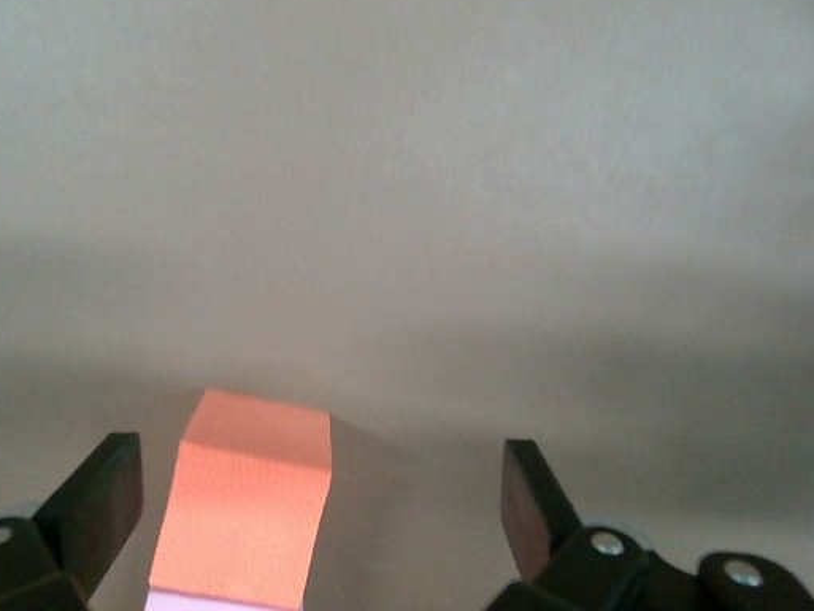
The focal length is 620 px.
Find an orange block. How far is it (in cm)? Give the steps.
Position in the image: (253, 475)
Edges: (172, 485), (319, 518)
Size in the image = √((319 − 172)² + (518 − 485)²) = 151 px
True size ≈ 5.8 cm
Depth = focal length × true size ÷ size in the image = 620 × 5.8 ÷ 151 = 23.8 cm
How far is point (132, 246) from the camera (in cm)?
28.1
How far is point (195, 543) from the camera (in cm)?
23.4
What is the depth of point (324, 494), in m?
0.24
